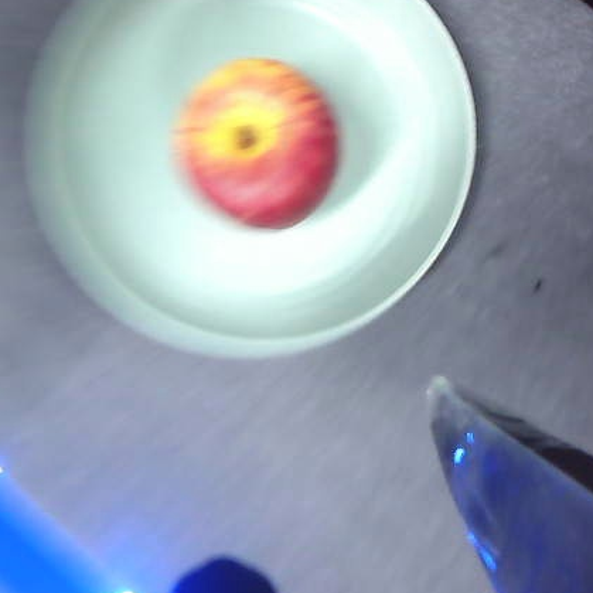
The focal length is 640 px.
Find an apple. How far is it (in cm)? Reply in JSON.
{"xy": [256, 132], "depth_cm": 24.6}
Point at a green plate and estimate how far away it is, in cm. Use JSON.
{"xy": [188, 4], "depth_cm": 31.5}
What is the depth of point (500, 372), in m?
0.30
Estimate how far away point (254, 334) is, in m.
0.30
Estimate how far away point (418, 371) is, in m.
0.30
